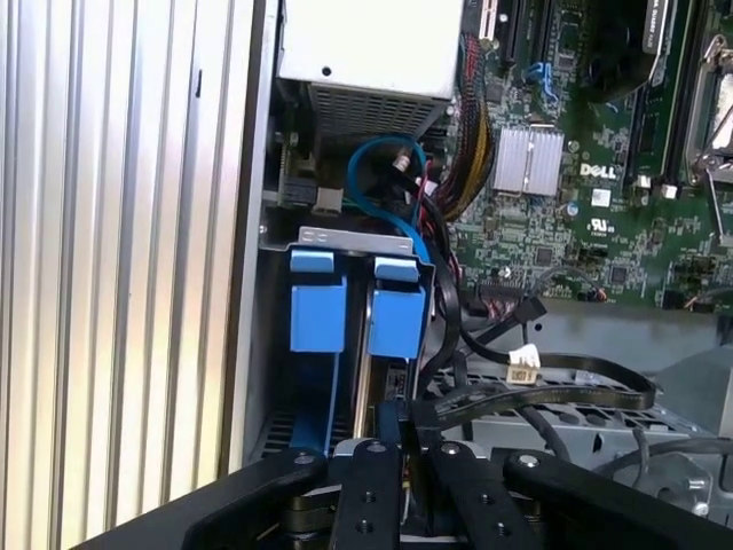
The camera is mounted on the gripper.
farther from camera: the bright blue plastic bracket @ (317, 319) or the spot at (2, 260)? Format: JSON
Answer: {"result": "spot at (2, 260)"}
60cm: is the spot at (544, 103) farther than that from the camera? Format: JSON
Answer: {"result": false}
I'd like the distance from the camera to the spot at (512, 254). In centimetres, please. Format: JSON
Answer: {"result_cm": 31.6}
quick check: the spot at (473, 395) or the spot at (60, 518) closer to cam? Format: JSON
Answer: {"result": "spot at (473, 395)"}
